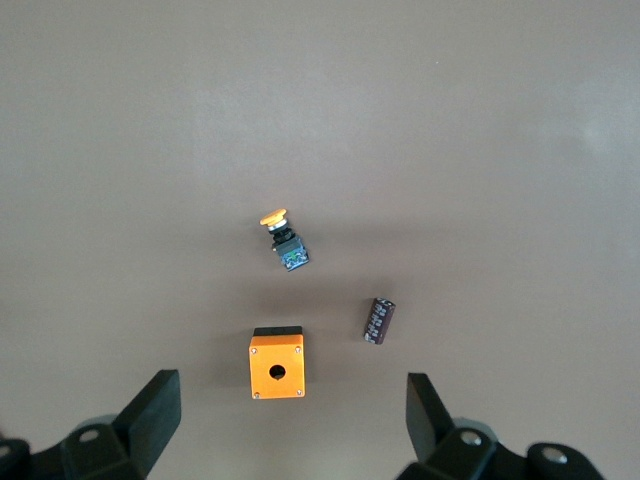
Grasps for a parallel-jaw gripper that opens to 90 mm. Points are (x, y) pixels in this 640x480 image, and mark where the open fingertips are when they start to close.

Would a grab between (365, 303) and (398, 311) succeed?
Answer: Yes

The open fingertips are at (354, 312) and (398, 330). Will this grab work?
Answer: Yes

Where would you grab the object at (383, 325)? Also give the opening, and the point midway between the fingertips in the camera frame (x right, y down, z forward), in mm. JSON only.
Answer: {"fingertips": [[362, 314], [392, 323]], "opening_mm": 47, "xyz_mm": [81, 114, 571]}

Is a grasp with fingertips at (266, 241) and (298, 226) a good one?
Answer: Yes

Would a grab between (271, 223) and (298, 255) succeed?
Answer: No

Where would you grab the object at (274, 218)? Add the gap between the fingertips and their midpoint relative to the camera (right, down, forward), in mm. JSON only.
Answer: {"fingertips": [[266, 249], [304, 229]], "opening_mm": 59, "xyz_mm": [-52, -3, 540]}

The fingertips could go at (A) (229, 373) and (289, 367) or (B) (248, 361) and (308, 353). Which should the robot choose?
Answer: B

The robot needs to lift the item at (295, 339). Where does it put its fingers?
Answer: [[246, 362], [310, 358]]

